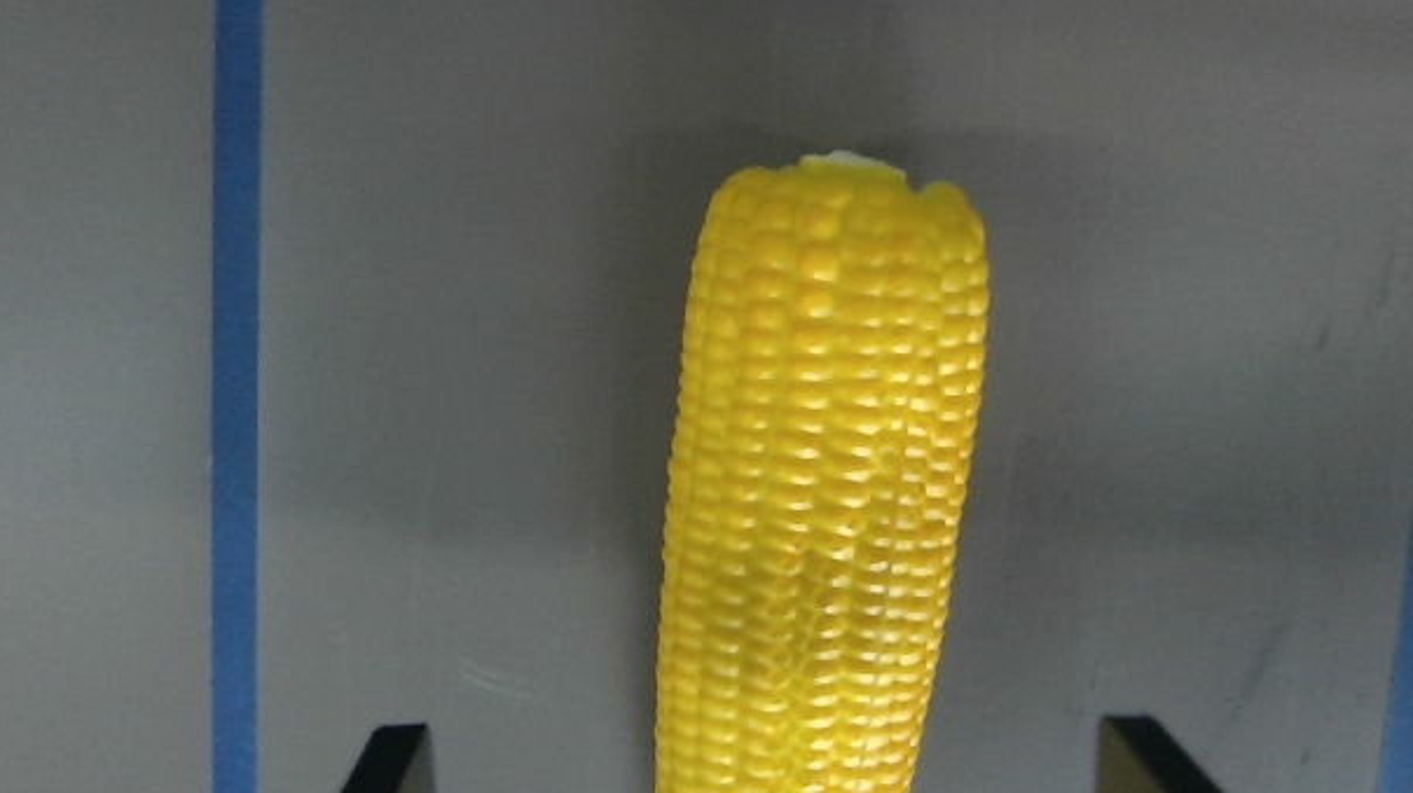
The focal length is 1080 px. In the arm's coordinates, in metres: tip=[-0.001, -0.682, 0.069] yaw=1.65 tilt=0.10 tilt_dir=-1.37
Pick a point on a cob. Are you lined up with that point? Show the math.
Cob: at (817, 541)
Going straight down, the gripper lands at: (756, 702)
Error right in the picture ≈ 0.009 m
Error up in the picture ≈ 0.026 m
Picture right, in the arm's axes = (cos(yaw), sin(yaw)) = (cos(1.65), sin(1.65)) = (-0.079, 0.997)
Picture up, in the arm's axes = (-sin(yaw), cos(yaw)) = (-0.997, -0.079)
Move = error right · picture right + error up · picture up = 0.009 · (-0.079, 0.997) + 0.026 · (-0.997, -0.079) = (-0.027, 0.007) m
Goal = tip + move = (-0.001, -0.682) + (-0.027, 0.007) = (-0.028, -0.675) m
Distance to move = √((-0.027)² + 0.007²) = 0.028 m
Lined up (within 0.02 m)? 0.028 ≥ 0.02, so no
